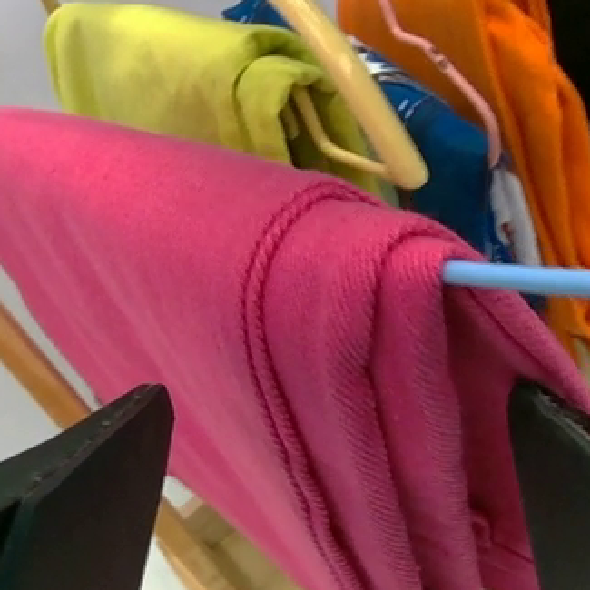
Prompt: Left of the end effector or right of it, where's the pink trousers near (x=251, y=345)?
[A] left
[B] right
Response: A

